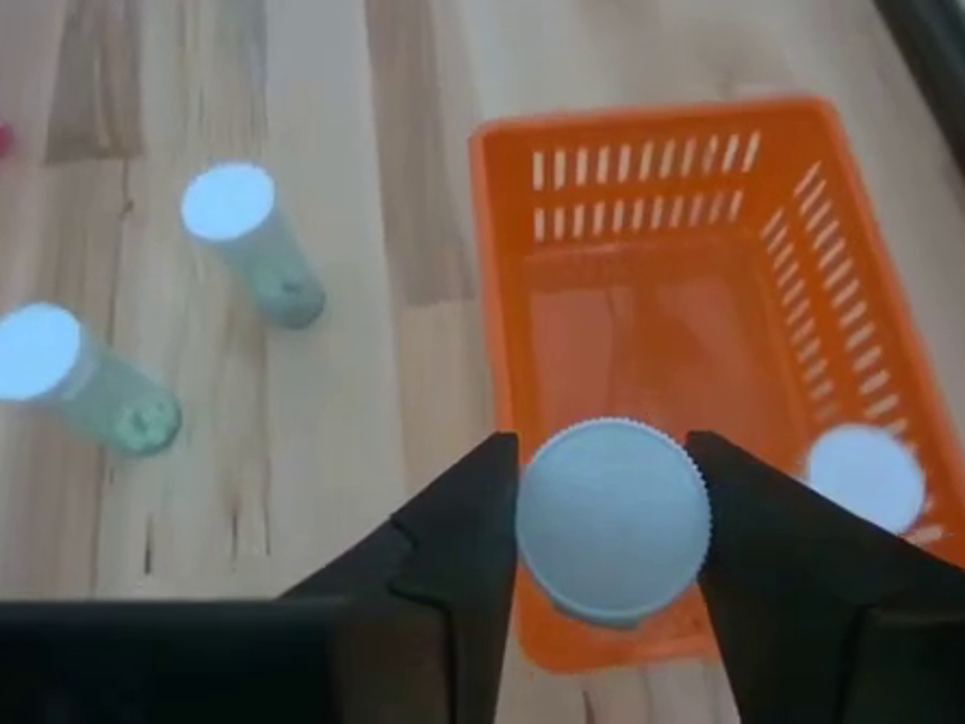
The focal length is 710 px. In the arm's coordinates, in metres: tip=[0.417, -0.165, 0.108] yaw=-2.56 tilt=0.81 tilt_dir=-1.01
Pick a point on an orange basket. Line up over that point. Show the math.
Orange basket: at (708, 356)
Where the gripper would land: (603, 456)
Gap right in the picture ≈ 0.051 m
Gap up in the picture ≈ 0.069 m
Picture right, in the arm's axes = (cos(yaw), sin(yaw)) = (cos(-2.56), sin(-2.56)) = (-0.836, -0.549)
Picture up, in the arm's axes = (-sin(yaw), cos(yaw)) = (0.549, -0.836)
Move = gap right × picture right + gap up × picture up = 0.051 × (-0.836, -0.549) + 0.069 × (0.549, -0.836) = (-0.005, -0.086) m
Target = tip + move = (0.417, -0.165) + (-0.005, -0.086) = (0.412, -0.251) m
Distance to move = √((-0.005)² + (-0.086)²) = 0.086 m
Lined up to begin with (within 0.02 m)? 0.086 ≥ 0.02, so no
